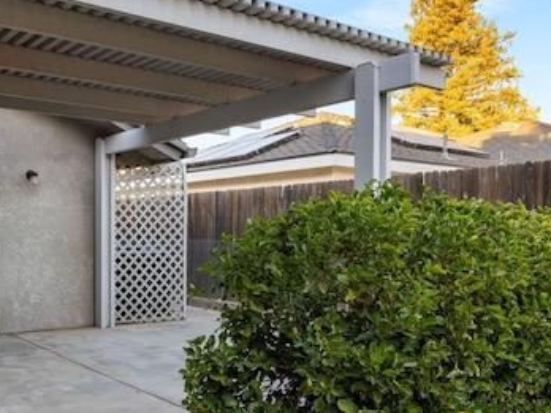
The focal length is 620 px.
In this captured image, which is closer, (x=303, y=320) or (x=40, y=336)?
(x=303, y=320)

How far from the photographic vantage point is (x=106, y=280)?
9.48 m

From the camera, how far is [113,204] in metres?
9.55

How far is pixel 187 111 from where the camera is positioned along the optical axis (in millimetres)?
8206

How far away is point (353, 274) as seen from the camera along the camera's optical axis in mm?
2836

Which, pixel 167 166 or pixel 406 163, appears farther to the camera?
pixel 406 163

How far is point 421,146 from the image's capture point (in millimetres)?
17543

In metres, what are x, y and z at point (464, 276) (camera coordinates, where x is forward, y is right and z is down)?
(3.09, 0.91, 0.34)

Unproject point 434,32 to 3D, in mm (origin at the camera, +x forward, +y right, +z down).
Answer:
(26444, 6459, -7115)

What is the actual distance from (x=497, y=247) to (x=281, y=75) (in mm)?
3561

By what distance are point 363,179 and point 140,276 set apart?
5.29 m

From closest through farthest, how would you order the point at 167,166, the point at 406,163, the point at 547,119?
1. the point at 167,166
2. the point at 406,163
3. the point at 547,119

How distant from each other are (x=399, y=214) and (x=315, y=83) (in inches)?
142

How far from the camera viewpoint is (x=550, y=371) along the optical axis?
3755 mm

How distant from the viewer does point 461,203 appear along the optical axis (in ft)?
12.8

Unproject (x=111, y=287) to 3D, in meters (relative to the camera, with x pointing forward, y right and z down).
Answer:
(9.55, -2.61, 1.28)

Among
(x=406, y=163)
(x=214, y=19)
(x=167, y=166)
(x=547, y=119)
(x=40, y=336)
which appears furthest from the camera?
(x=547, y=119)

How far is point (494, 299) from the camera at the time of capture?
329 centimetres

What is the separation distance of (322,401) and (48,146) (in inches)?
301

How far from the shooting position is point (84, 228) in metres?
9.47

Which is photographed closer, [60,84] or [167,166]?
[60,84]

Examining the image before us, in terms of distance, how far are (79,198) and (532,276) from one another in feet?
24.1

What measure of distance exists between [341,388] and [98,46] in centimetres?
374
